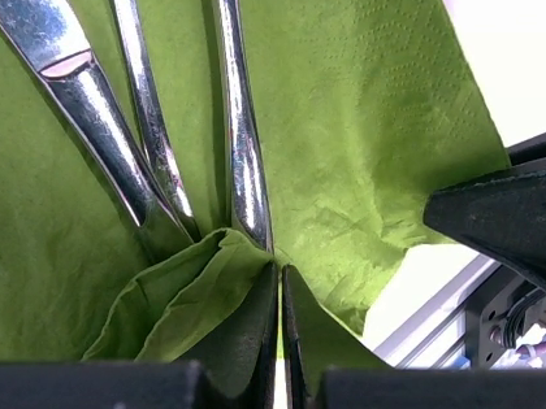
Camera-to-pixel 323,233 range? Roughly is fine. That's 16 cm.
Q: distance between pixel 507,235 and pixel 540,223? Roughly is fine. About 1 cm, straight-line.
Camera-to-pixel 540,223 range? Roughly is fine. Close to 13 cm.
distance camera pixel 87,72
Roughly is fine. Close to 10 cm.
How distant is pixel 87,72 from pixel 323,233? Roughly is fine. The distance is about 9 cm.
